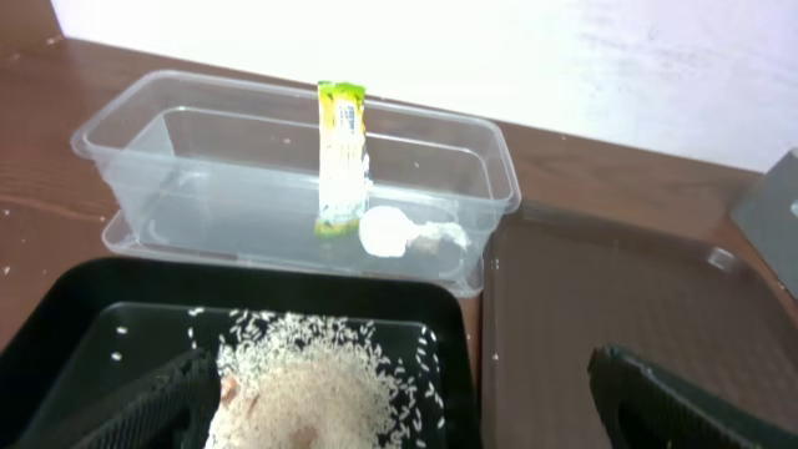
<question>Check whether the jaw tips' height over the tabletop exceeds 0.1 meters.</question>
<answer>Yes.</answer>
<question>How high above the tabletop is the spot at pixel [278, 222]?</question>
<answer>Approximately 0.05 meters.</answer>
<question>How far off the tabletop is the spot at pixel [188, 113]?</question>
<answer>Approximately 0.07 meters.</answer>
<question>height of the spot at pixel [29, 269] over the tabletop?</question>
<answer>Approximately 0.00 meters.</answer>
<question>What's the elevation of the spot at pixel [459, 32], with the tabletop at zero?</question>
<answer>Approximately 0.11 meters.</answer>
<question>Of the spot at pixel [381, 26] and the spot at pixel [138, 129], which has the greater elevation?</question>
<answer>The spot at pixel [381, 26].</answer>
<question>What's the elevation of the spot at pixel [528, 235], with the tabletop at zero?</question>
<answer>Approximately 0.00 meters.</answer>
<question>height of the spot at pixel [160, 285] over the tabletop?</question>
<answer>Approximately 0.02 meters.</answer>
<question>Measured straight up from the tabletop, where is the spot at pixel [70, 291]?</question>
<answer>Approximately 0.04 meters.</answer>
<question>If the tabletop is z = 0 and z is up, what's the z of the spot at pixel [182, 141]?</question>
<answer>Approximately 0.04 meters.</answer>
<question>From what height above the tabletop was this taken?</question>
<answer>Approximately 0.28 meters.</answer>
